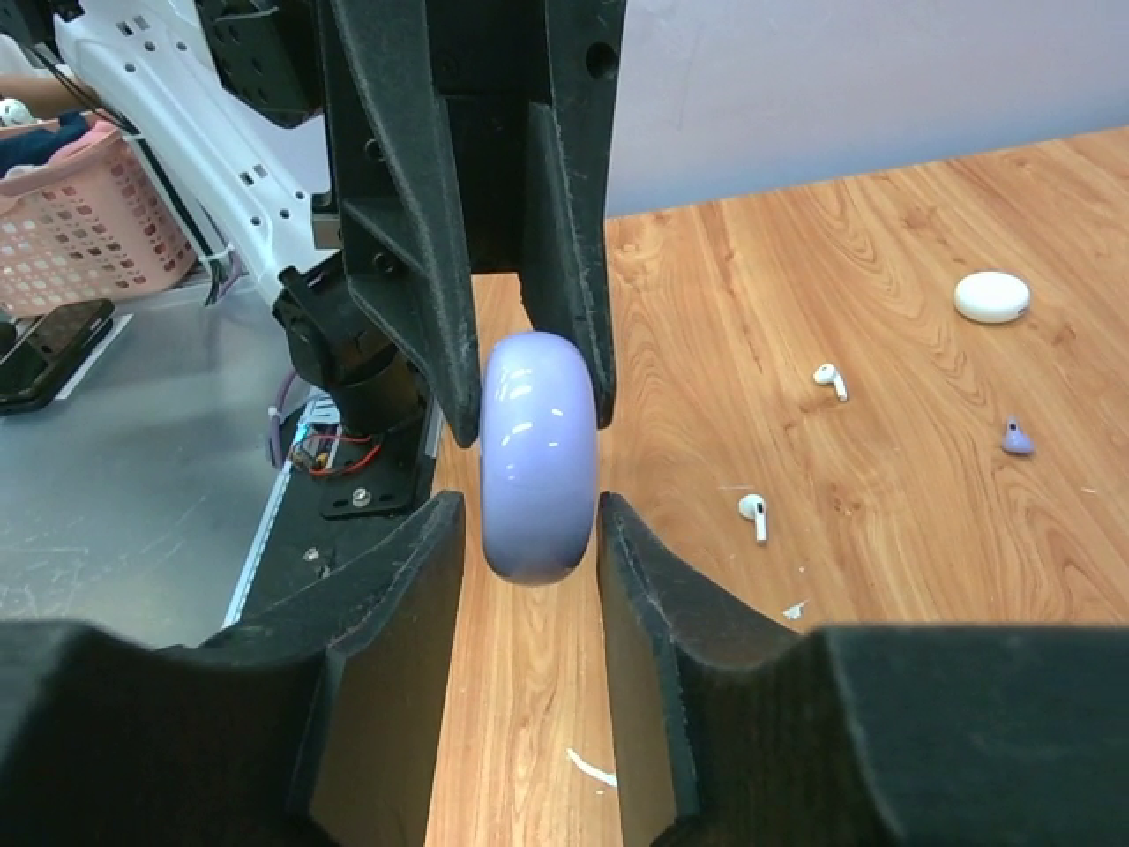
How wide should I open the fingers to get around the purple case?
0.020 metres
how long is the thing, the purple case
0.045 metres
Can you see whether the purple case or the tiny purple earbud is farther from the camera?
The tiny purple earbud
